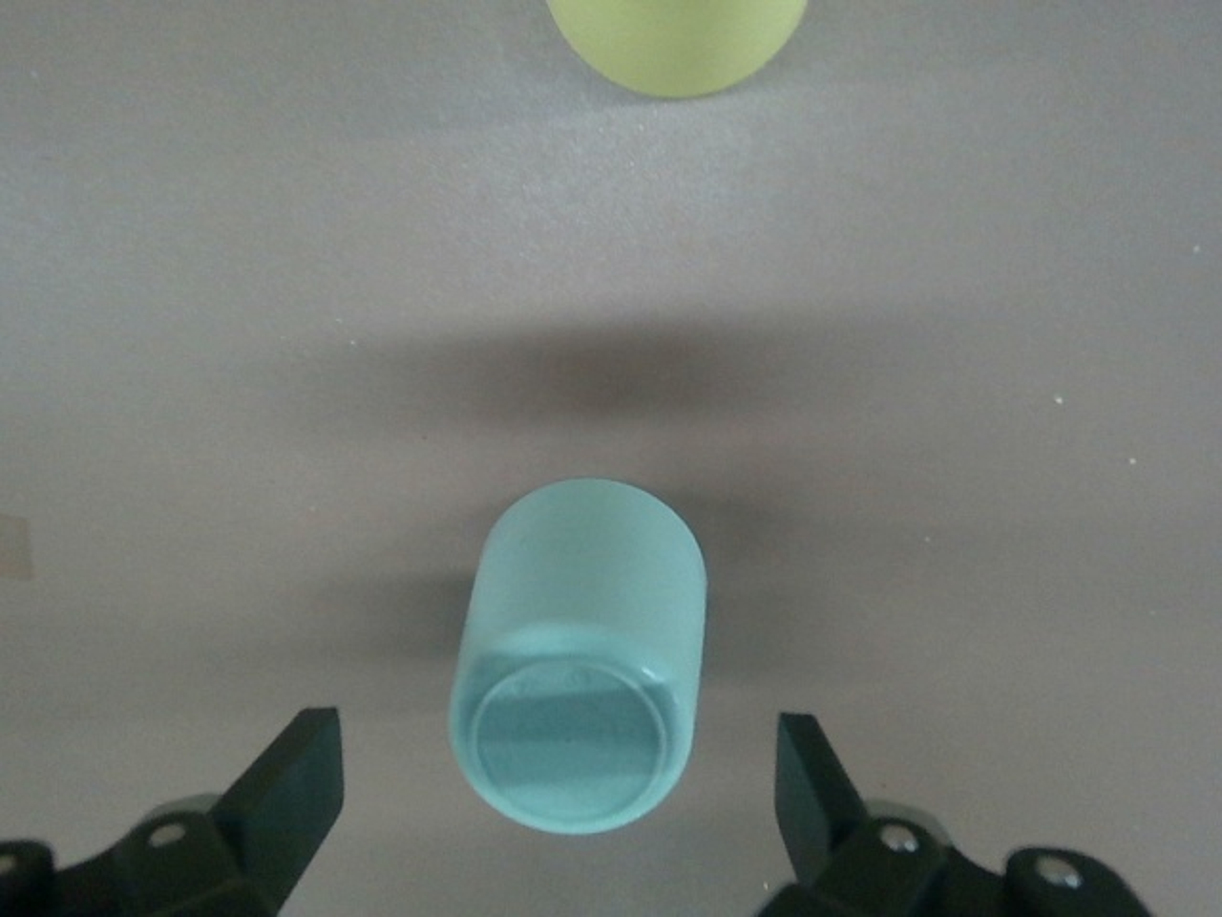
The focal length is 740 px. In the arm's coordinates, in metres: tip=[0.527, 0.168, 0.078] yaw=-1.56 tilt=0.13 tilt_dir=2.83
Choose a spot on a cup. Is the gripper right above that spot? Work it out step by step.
Cup: at (573, 681)
Going straight down, the gripper lands at: (567, 726)
Offset right in the image ~ 0.002 m
Offset up in the image ~ 0.011 m
Image right, in the arm's axes = (cos(yaw), sin(yaw)) = (cos(-1.56), sin(-1.56)) = (0.011, -1.000)
Image up, in the arm's axes = (-sin(yaw), cos(yaw)) = (1.000, 0.011)
Move = offset right * image right + offset up * image up = 0.002 * (0.011, -1.000) + 0.011 * (1.000, 0.011) = (0.011, -0.002) m
Target = tip + move = (0.527, 0.168) + (0.011, -0.002) = (0.538, 0.166) m
Length of the move = sqrt(0.011**2 + (-0.002)**2) = 0.011 m
Lined up (within 0.02 m)? 0.011 < 0.02, so yes
